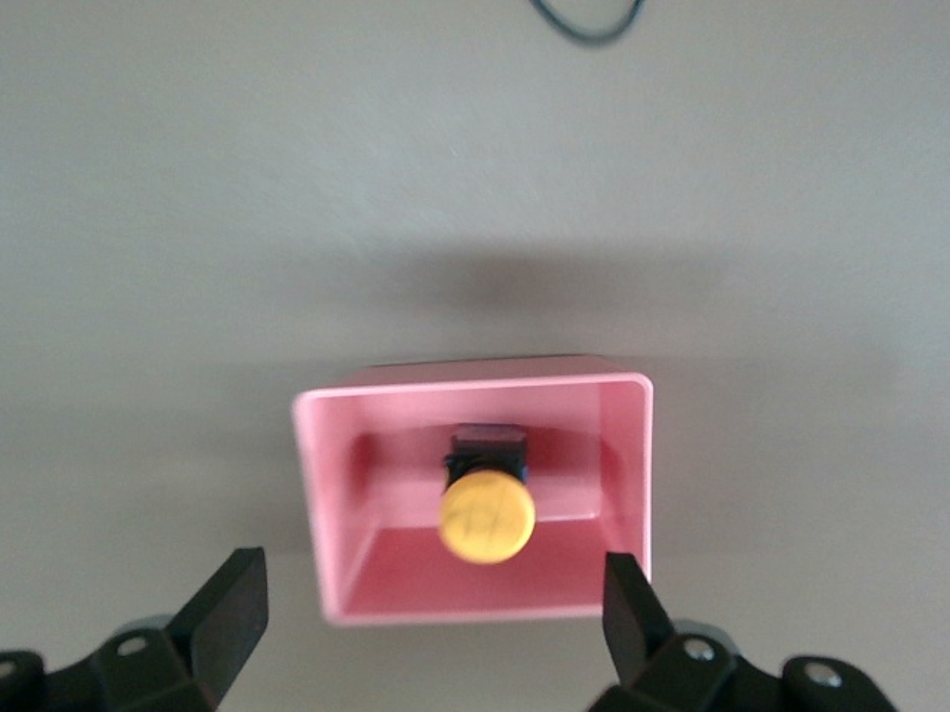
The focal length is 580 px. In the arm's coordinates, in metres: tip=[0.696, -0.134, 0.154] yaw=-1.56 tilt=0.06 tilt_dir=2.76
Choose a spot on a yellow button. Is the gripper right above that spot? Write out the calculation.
Yellow button: at (486, 518)
Spot straight below the gripper: (459, 441)
Gap right in the picture ≈ 0.013 m
Gap up in the picture ≈ -0.016 m
Picture right, in the arm's axes = (cos(yaw), sin(yaw)) = (cos(-1.56), sin(-1.56)) = (0.011, -1.000)
Picture up, in the arm's axes = (-sin(yaw), cos(yaw)) = (1.000, 0.011)
Move = gap right × picture right + gap up × picture up = 0.013 × (0.011, -1.000) + (-0.016) × (1.000, 0.011) = (-0.016, -0.013) m
Target = tip + move = (0.696, -0.134) + (-0.016, -0.013) = (0.680, -0.147) m
Length of the move = √((-0.016)² + (-0.013)²) = 0.021 m
Lined up (within 0.02 m)? 0.021 ≥ 0.02, so no
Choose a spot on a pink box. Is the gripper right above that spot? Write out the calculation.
Pink box: at (374, 430)
Spot straight below the gripper: (459, 441)
Gap right in the picture ≈ -0.049 m
Gap up in the picture ≈ -0.007 m
Picture right, in the arm's axes = (cos(yaw), sin(yaw)) = (cos(-1.56), sin(-1.56)) = (0.011, -1.000)
Picture up, in the arm's axes = (-sin(yaw), cos(yaw)) = (1.000, 0.011)
Move = gap right × picture right + gap up × picture up = -0.049 × (0.011, -1.000) + (-0.007) × (1.000, 0.011) = (-0.008, 0.049) m
Target = tip + move = (0.696, -0.134) + (-0.008, 0.049) = (0.688, -0.085) m
Length of the move = √((-0.008)² + 0.049²) = 0.050 m
Lined up (within 0.02 m)? 0.050 ≥ 0.02, so no
